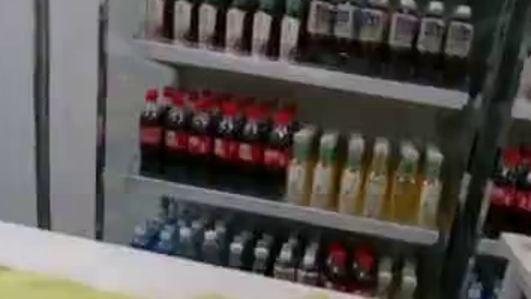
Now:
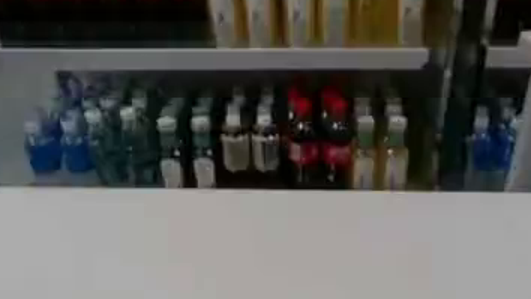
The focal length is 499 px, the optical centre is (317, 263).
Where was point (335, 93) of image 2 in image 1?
[365, 251]
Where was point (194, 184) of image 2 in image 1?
hidden
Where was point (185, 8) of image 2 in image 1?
[270, 174]
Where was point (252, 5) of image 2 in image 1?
[317, 181]
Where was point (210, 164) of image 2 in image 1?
hidden
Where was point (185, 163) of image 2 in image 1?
hidden
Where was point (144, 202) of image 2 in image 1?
[242, 276]
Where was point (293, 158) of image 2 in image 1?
hidden
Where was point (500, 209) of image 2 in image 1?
out of view
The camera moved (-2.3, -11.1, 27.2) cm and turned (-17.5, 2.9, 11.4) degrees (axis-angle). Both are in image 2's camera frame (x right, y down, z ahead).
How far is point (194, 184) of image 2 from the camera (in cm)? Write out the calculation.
In image 1: hidden, so can't triangulate
Depth by eye ≈ 116.0 cm
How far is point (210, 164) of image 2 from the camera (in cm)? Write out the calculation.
In image 1: hidden, so can't triangulate
Depth by eye ≈ 111.5 cm
